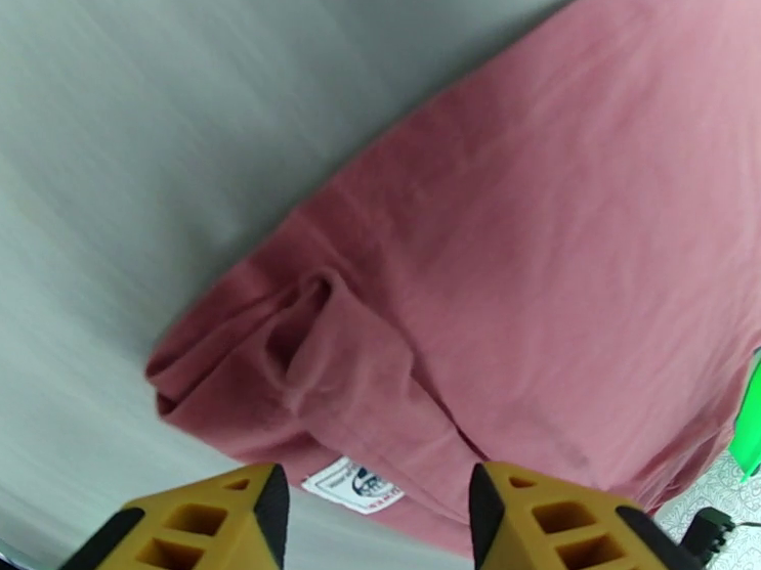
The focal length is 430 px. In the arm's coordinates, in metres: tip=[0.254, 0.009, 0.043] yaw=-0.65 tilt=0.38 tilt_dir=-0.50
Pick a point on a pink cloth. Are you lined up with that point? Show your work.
Pink cloth: pixel (523, 283)
Where the gripper would land: (328, 404)
Gap right in the picture ≈ 0.067 m
Gap up in the picture ≈ 0.026 m
Picture right, in the arm's axes = (cos(yaw), sin(yaw)) = (cos(-0.65), sin(-0.65)) = (0.796, -0.605)
Picture up, in the arm's axes = (-sin(yaw), cos(yaw)) = (0.605, 0.796)
Move = gap right × picture right + gap up × picture up = 0.067 × (0.796, -0.605) + 0.026 × (0.605, 0.796) = (0.069, -0.020) m
Goal = tip + move = (0.254, 0.009) + (0.069, -0.020) = (0.323, -0.011) m
Length of the move = √(0.069² + (-0.020)²) = 0.072 m
Lined up (within 0.02 m)? 0.072 ≥ 0.02, so no
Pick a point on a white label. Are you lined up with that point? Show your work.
White label: pixel (344, 482)
Where the gripper would land: (328, 404)
Gap right in the picture ≈ 0.005 m
Gap up in the picture ≈ -0.043 m
Picture right, in the arm's axes = (cos(yaw), sin(yaw)) = (cos(-0.65), sin(-0.65)) = (0.796, -0.605)
Picture up, in the arm's axes = (-sin(yaw), cos(yaw)) = (0.605, 0.796)
Move = gap right × picture right + gap up × picture up = 0.005 × (0.796, -0.605) + (-0.043) × (0.605, 0.796) = (-0.022, -0.037) m
Goal = tip + move = (0.254, 0.009) + (-0.022, -0.037) = (0.232, -0.028) m
Length of the move = √((-0.022)² + (-0.037)²) = 0.043 m
Lined up (within 0.02 m)? 0.043 ≥ 0.02, so no
